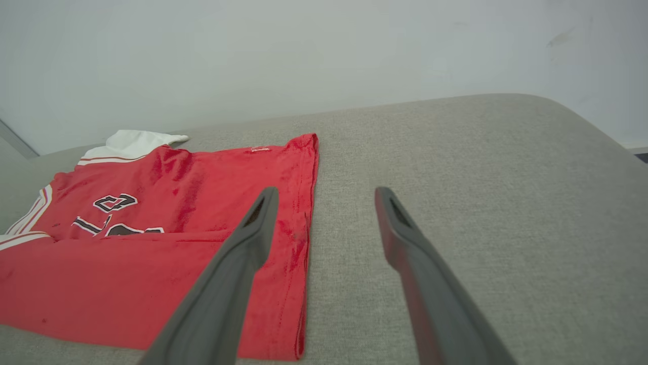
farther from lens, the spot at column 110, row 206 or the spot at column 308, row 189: The spot at column 110, row 206
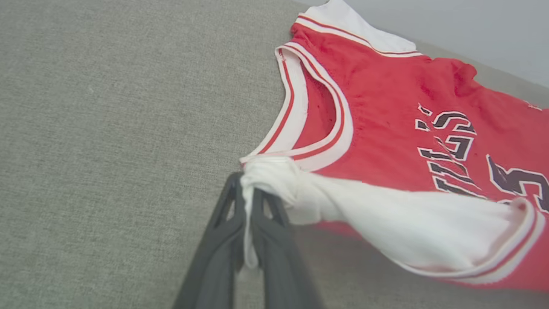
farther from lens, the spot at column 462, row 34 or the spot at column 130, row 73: The spot at column 462, row 34
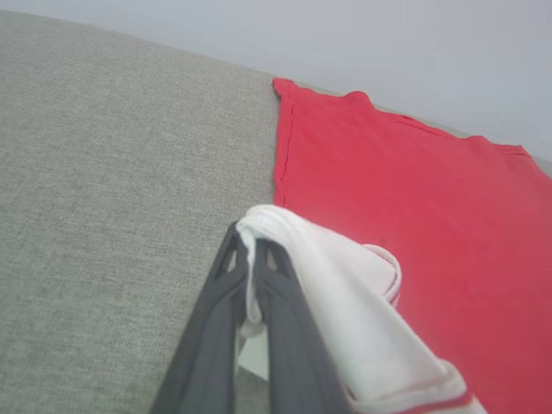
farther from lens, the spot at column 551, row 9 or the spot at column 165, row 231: The spot at column 551, row 9
